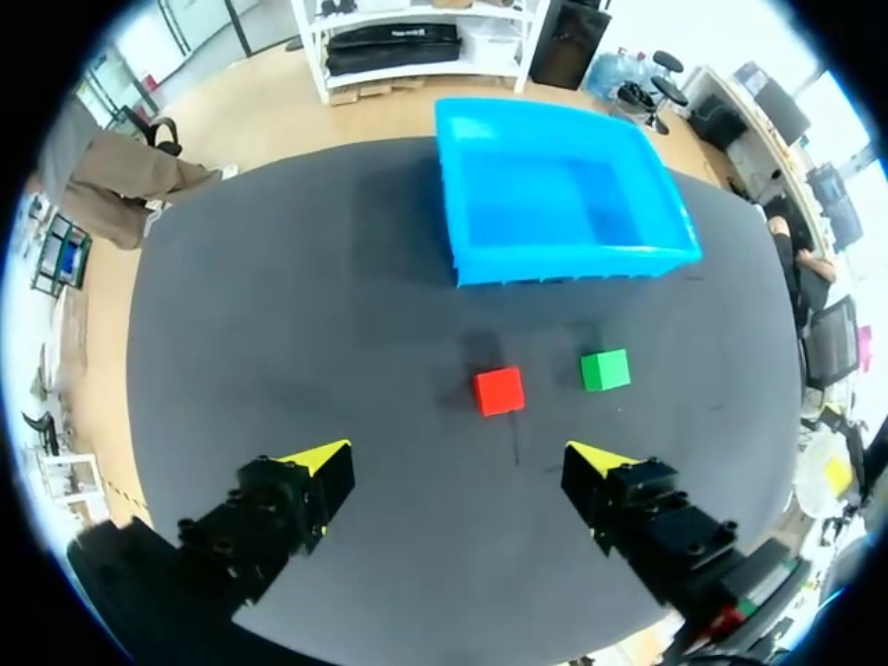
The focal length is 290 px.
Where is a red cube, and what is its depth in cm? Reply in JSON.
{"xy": [498, 389], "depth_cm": 20.0}
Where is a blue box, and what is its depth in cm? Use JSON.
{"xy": [472, 261], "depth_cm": 17.5}
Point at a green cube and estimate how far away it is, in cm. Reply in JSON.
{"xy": [605, 368], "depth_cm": 20.7}
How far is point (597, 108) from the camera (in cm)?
123.7
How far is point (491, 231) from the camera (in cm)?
24.4
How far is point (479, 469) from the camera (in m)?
0.214
